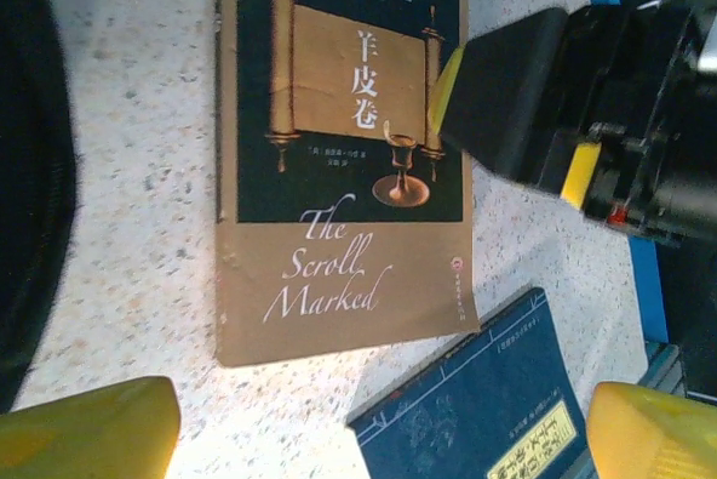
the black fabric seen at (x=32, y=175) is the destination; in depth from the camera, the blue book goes closer
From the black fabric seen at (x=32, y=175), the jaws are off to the right as seen in the photo.
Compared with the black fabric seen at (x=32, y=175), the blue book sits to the right in the photo.
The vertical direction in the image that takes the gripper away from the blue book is up.
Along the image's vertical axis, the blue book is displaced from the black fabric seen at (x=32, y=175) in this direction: down.
